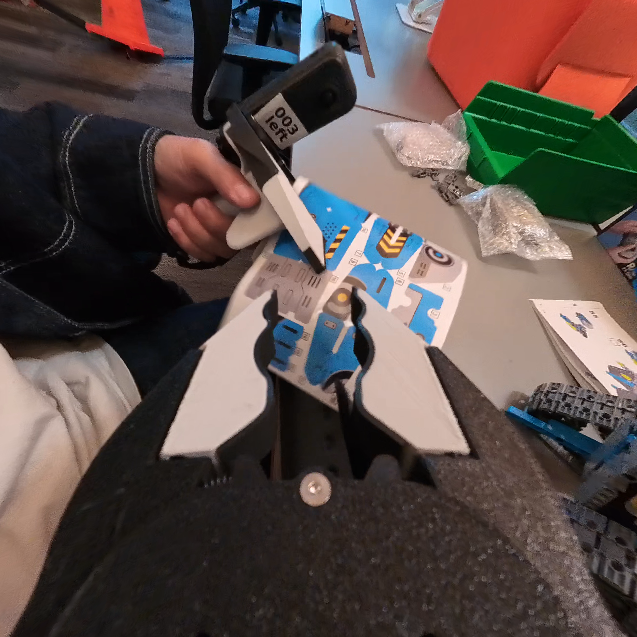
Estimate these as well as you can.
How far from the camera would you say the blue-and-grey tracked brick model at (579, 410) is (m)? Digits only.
0.237
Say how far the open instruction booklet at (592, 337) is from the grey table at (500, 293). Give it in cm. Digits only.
12.3
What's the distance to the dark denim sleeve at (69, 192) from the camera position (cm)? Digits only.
22.0
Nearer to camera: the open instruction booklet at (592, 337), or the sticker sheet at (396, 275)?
sticker sheet
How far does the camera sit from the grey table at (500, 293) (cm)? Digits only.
36.8
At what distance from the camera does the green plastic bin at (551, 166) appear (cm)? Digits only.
39.7
